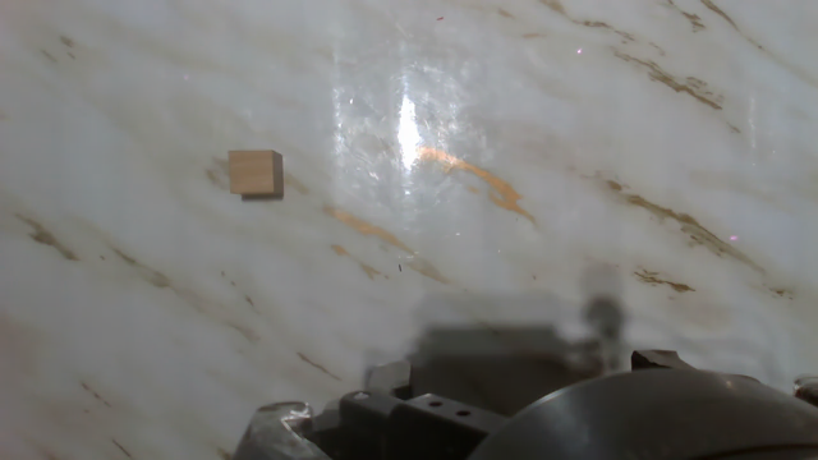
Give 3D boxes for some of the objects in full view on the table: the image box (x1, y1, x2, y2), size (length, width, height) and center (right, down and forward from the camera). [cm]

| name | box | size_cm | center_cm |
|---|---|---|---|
| wooden cube | [229, 151, 284, 197] | [3.1, 3.1, 2.9] | [-10.7, -3.9, 41.5] |

